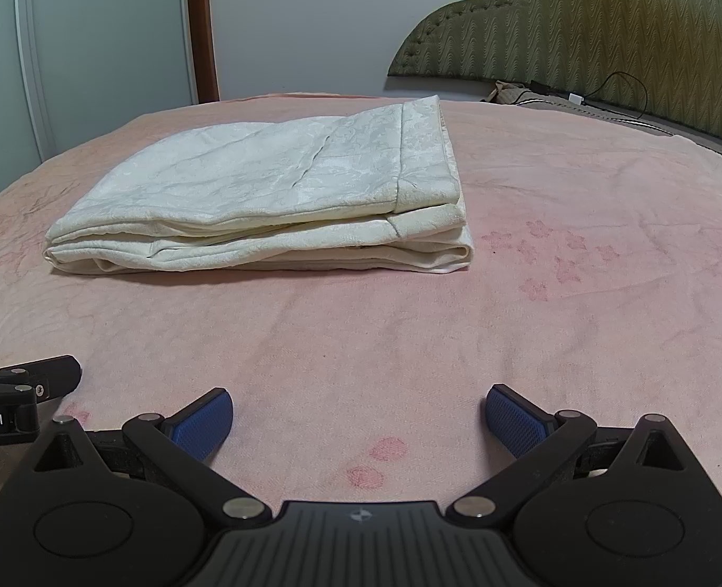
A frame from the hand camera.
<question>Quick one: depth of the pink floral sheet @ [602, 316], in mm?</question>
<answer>Roughly 190mm.</answer>
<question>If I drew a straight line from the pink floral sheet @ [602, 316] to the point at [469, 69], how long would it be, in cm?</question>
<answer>I get 131.2cm.</answer>
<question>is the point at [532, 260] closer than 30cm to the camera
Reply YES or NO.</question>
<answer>YES.</answer>
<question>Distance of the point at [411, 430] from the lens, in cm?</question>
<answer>Maybe 14.4cm.</answer>
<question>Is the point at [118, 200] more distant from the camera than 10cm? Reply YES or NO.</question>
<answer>YES.</answer>
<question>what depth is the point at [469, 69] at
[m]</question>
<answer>Somewhere near 1.197m.</answer>
